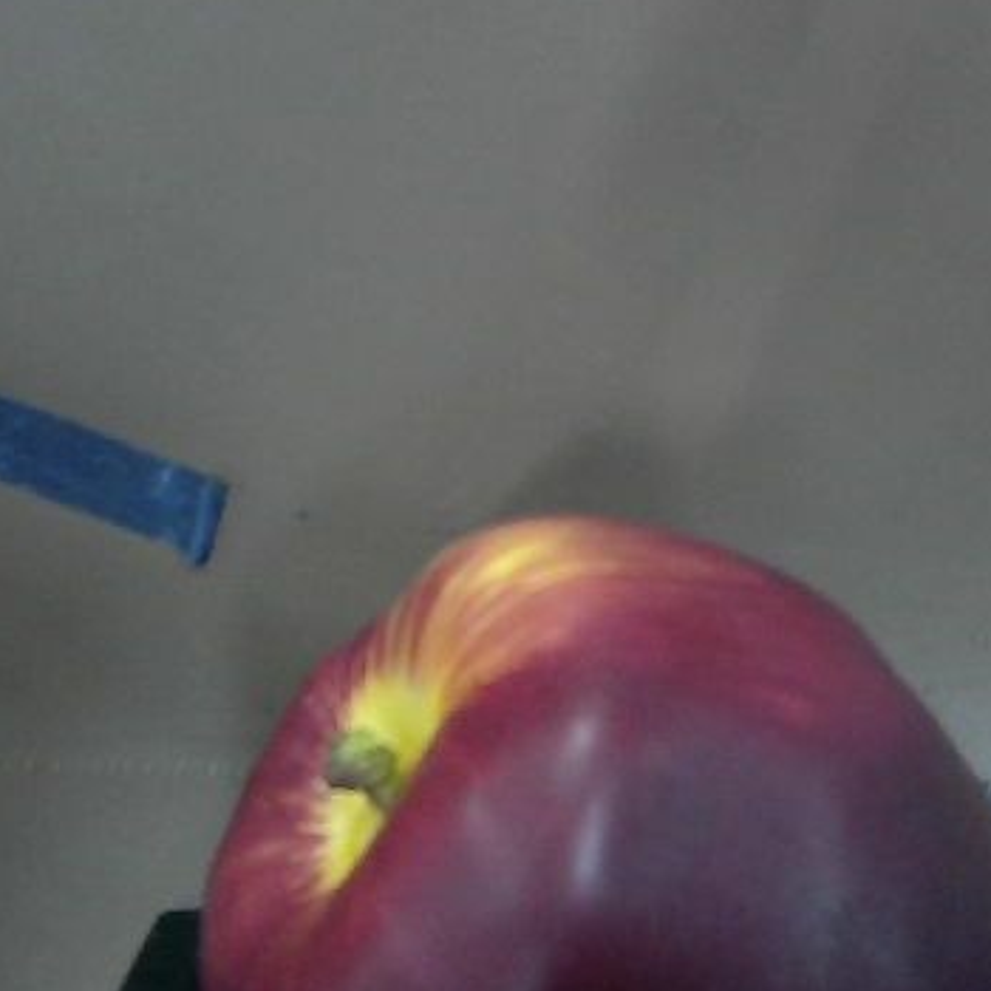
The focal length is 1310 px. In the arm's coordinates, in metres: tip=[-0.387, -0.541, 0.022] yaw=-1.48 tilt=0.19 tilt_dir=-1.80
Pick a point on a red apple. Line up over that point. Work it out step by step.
Red apple: at (604, 853)
Going straight down, the gripper lands at: (584, 857)
Offset right in the picture ≈ -0.012 m
Offset up in the picture ≈ 0.032 m
Picture right, in the arm's axes = (cos(yaw), sin(yaw)) = (cos(-1.48), sin(-1.48)) = (0.091, -0.996)
Picture up, in the arm's axes = (-sin(yaw), cos(yaw)) = (0.996, 0.091)
Move = offset right × picture right + offset up × picture up = -0.012 × (0.091, -0.996) + 0.032 × (0.996, 0.091) = (0.031, 0.015) m
Goal = tip + move = (-0.387, -0.541) + (0.031, 0.015) = (-0.356, -0.526) m
Length of the move = √(0.031² + 0.015²) = 0.034 m
Lined up to begin with (within 0.02 m)? 0.034 ≥ 0.02, so no
